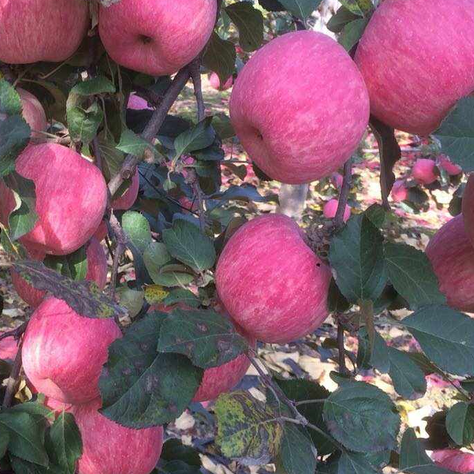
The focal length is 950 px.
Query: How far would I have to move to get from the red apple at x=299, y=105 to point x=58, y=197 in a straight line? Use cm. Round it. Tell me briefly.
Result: The direct distance between the red apple at x=299, y=105 and point x=58, y=197 works out to 16 cm.
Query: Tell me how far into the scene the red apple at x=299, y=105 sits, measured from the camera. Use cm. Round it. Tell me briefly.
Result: Looking through the camera, the red apple at x=299, y=105 is about 55 cm away.
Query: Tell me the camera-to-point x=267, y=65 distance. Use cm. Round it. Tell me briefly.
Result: Point x=267, y=65 is at a depth of 57 cm.
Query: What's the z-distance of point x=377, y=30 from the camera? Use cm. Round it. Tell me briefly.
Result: From the lens, point x=377, y=30 is about 56 cm away.
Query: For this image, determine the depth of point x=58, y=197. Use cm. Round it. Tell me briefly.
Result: The camera sees point x=58, y=197 at a depth of 61 cm.
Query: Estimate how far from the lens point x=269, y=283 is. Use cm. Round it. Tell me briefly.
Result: The camera sees point x=269, y=283 at a depth of 57 cm.
